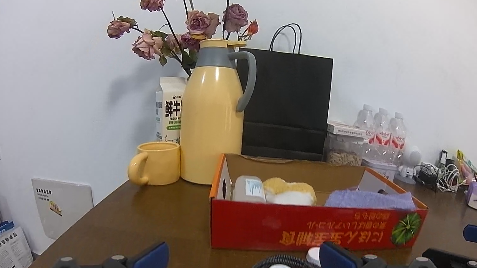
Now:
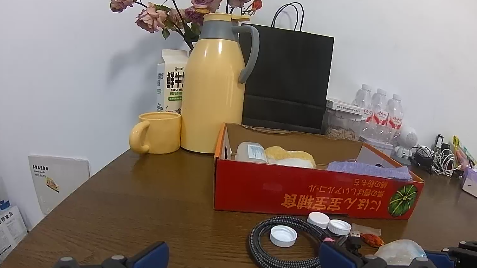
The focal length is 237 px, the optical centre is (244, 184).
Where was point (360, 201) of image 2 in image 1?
[362, 234]
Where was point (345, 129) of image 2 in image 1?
[348, 152]
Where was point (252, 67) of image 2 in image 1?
[250, 94]
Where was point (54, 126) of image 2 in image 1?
[56, 151]
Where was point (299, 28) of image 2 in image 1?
[297, 51]
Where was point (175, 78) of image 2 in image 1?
[174, 107]
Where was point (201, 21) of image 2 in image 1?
[197, 47]
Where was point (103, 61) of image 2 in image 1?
[103, 87]
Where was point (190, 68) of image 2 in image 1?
[187, 97]
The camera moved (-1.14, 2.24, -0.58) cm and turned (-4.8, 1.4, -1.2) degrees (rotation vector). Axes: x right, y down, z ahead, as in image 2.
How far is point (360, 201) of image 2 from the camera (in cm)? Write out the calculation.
Same point in image 1: (362, 234)
Lens distortion: too large to triangulate
Depth ≈ 30.4 cm
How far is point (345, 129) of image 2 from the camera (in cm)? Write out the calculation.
Same point in image 1: (348, 152)
Lens distortion: too large to triangulate
Depth ≈ 60.4 cm
